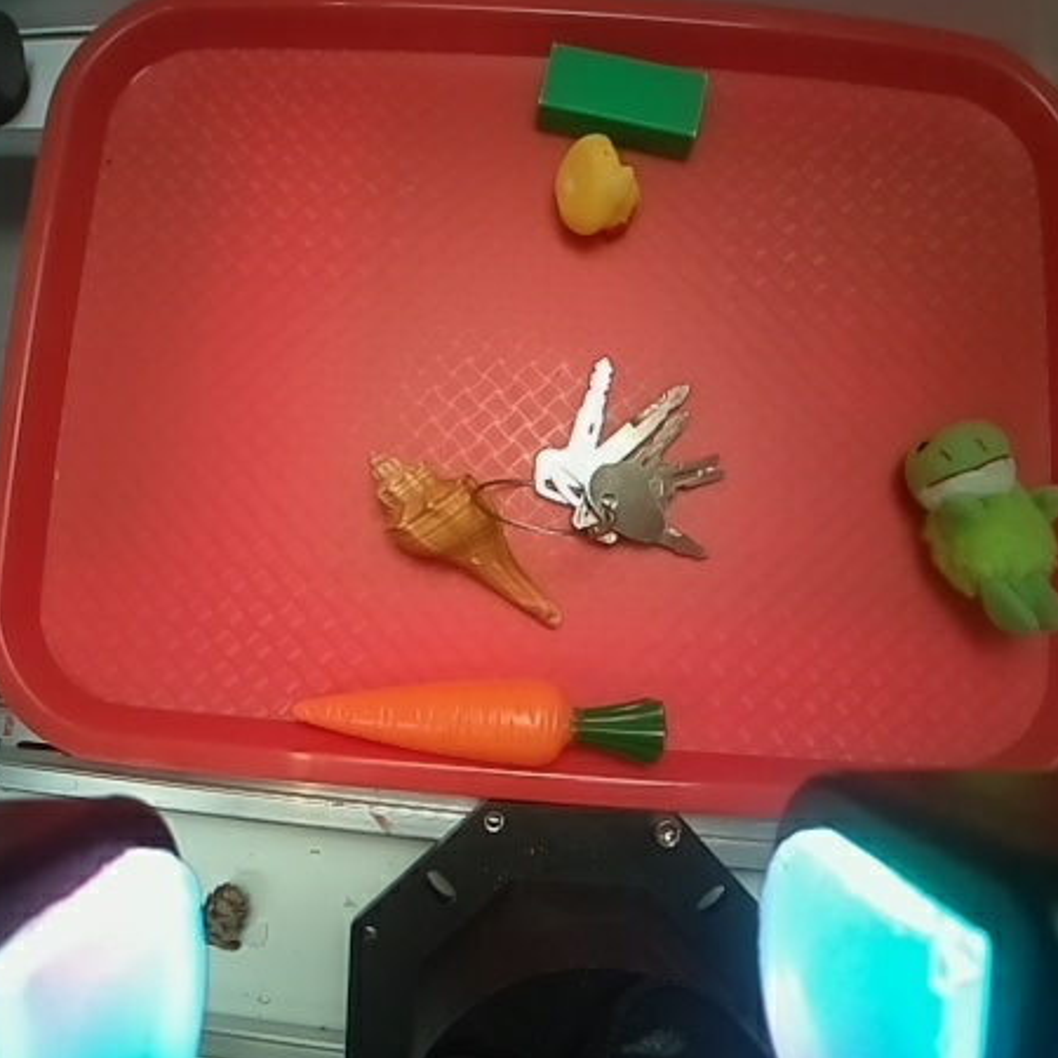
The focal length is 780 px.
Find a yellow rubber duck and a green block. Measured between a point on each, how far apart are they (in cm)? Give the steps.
Yellow rubber duck: at (596, 186), depth ≈ 27.8 cm
Green block: at (624, 99), depth ≈ 28.5 cm
Gap in the image plane ≈ 4.0 cm
Depth gap = 28.5 − 27.8 = 0.7 cm
Straight-line distance = √(gap in the image plane² + depth gap²) = √(4.0² + 0.7²) = 4.1 cm
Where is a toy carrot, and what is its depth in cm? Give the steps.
Pixel: (473, 720)
Opposite edges: (481, 682), (481, 760)
Size in the image = 760 − 682 = 78 px
Actual size ≈ 2.6 cm
Distance = focal length × actual size / size in the image = 780 × 2.6 / 78 = 26.0 cm
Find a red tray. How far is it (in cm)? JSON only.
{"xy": [215, 273], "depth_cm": 29.9}
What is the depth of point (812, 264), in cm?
29.0
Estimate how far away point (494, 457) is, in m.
0.288
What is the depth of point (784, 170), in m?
0.293
